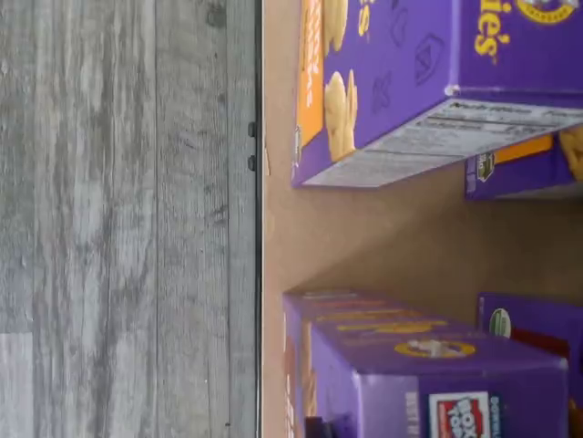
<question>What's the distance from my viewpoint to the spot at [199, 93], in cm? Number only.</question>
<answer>37.3</answer>
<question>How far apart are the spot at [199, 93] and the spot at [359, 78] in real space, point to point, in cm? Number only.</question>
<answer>21.5</answer>
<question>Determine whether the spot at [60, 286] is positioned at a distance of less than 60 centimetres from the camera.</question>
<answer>Yes.</answer>
